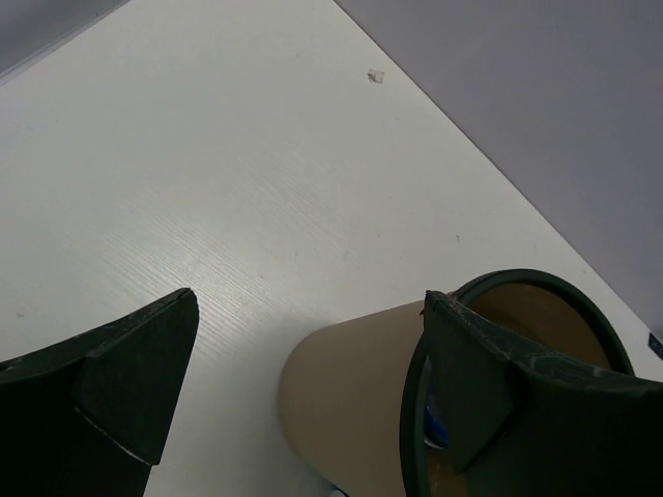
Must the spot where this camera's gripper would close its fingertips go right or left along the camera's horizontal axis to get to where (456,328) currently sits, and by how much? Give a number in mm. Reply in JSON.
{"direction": "right", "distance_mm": 42}

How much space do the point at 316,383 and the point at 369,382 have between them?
0.296 feet

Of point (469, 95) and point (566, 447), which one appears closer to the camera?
point (566, 447)

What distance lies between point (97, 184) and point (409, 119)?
428 mm

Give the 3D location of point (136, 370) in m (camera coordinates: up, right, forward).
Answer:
(-0.029, -0.047, 0.101)

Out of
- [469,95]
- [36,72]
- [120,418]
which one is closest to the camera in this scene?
[120,418]

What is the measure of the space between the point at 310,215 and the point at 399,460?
319mm

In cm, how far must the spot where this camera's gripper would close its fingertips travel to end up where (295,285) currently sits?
31.4

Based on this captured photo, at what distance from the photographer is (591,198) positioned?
0.631 metres

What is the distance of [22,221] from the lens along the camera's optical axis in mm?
357

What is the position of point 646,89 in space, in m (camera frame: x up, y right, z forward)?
(0.196, 0.388, 0.483)

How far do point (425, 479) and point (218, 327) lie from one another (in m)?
0.268

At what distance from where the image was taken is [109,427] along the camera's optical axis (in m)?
0.089

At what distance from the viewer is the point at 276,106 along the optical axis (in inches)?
19.83

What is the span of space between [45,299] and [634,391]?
41.4cm

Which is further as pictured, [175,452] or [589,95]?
[589,95]

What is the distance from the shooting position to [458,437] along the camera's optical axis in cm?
11.0

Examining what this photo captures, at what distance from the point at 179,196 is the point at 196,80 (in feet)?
0.470

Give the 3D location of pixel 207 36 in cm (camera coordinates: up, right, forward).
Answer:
(25.8, -13.8, 48.1)

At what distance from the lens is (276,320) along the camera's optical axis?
44.2 cm

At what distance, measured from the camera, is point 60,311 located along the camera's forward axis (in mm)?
355

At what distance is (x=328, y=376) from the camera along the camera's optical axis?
324mm

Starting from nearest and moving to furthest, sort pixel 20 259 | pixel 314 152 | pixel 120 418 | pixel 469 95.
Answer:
pixel 120 418 → pixel 20 259 → pixel 314 152 → pixel 469 95

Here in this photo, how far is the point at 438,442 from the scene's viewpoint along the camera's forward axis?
33.1cm

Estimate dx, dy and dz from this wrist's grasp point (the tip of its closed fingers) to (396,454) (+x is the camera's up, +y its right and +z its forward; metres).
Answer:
(-0.094, 0.045, 0.073)

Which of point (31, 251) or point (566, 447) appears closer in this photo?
point (566, 447)

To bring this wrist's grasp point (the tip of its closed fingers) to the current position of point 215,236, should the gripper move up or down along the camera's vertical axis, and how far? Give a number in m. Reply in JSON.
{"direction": "up", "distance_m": 0.034}
